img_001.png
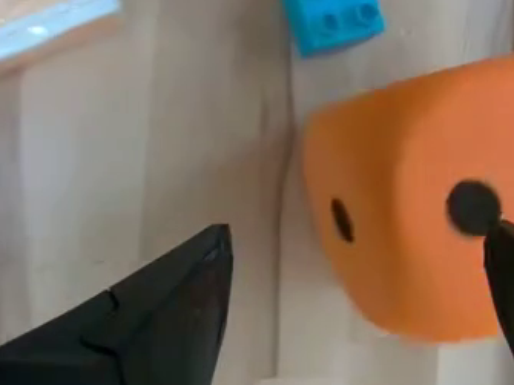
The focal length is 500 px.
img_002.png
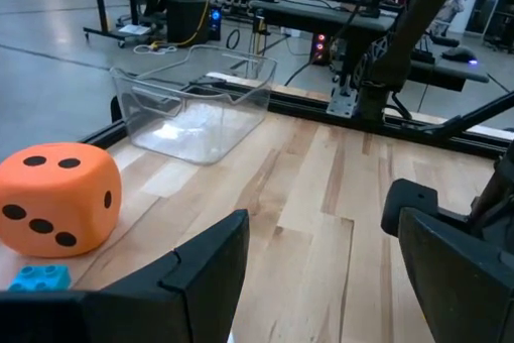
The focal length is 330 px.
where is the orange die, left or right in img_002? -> Left
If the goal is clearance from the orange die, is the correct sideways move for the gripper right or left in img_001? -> Left
